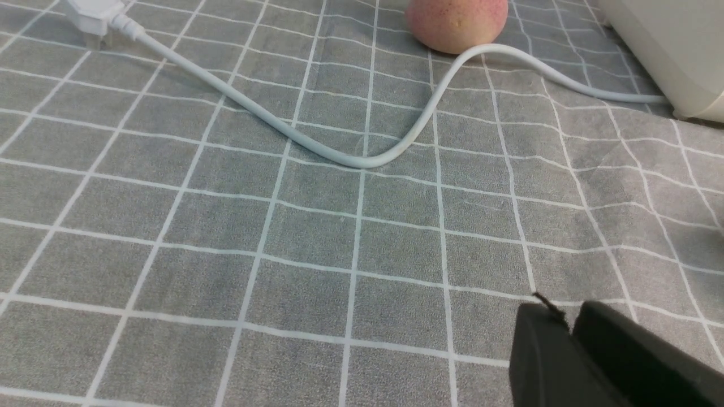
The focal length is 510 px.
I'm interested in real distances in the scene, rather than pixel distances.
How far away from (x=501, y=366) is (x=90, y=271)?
0.182m

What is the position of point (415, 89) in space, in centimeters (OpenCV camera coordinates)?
(3.6, -8.7, 36.9)

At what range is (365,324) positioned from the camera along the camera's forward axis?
22.5 cm

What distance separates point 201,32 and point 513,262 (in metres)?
0.267

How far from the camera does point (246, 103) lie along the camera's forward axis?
0.313m

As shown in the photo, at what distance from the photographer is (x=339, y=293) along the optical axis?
9.20 inches

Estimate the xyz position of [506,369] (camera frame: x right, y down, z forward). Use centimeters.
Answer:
(6.1, 7.0, 22.4)

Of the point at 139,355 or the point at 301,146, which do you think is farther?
the point at 301,146

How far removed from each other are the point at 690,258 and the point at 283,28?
319 mm

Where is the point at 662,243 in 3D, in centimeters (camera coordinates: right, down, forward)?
(17.4, 2.0, 30.0)

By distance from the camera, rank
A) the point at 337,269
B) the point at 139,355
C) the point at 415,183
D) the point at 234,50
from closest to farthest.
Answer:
the point at 139,355
the point at 337,269
the point at 415,183
the point at 234,50

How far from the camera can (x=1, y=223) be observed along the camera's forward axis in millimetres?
227

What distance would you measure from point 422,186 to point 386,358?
11.4 centimetres

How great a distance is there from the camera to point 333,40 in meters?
0.396

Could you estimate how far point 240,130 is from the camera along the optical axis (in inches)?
11.80

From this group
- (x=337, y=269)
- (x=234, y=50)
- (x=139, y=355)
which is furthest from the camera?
(x=234, y=50)

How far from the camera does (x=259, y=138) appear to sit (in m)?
0.298

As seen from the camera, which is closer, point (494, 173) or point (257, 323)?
point (257, 323)

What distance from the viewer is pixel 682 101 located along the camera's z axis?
39.8 centimetres

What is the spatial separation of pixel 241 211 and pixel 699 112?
0.354 m

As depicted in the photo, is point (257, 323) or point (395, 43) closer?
point (257, 323)

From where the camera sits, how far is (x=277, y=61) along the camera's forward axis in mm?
362
